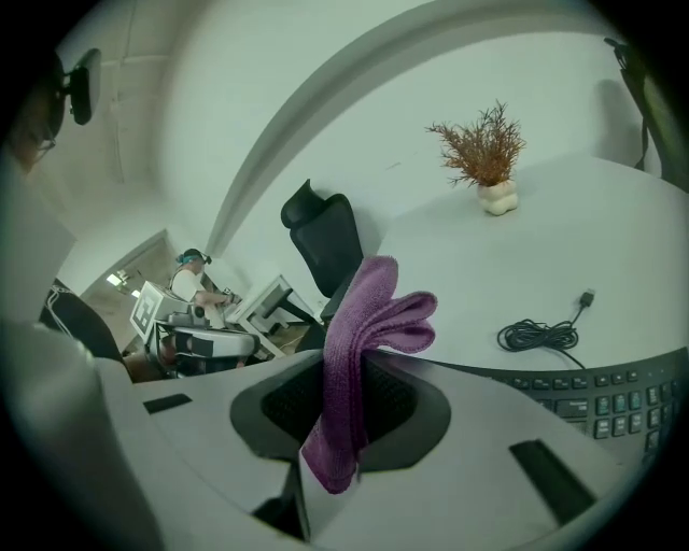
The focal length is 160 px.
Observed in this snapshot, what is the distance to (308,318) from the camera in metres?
1.037

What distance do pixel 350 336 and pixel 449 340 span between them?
0.572ft

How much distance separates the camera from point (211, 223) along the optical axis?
1241mm

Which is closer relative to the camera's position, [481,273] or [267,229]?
[481,273]

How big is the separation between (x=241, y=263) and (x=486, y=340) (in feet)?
6.851

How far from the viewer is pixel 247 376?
62 mm

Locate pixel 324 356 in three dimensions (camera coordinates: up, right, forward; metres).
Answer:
(-0.052, -0.012, 0.096)

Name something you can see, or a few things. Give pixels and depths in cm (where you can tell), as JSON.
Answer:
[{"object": "white pot", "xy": [498, 198]}, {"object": "purple cloth", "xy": [355, 367], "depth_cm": 9.2}]

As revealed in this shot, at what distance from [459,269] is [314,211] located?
0.739 metres

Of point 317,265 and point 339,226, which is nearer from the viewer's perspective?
point 339,226

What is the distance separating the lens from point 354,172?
0.728 meters

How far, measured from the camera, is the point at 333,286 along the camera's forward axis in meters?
1.010

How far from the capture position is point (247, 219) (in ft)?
4.006

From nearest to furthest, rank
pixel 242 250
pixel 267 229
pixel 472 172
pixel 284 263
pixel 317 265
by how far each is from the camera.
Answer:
1. pixel 472 172
2. pixel 317 265
3. pixel 267 229
4. pixel 284 263
5. pixel 242 250

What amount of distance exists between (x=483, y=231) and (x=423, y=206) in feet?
1.455

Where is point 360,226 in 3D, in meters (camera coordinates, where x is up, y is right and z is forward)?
(0.270, 0.092, 0.903)

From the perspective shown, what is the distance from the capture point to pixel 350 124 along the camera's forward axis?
0.587m

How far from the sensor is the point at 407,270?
37.9cm
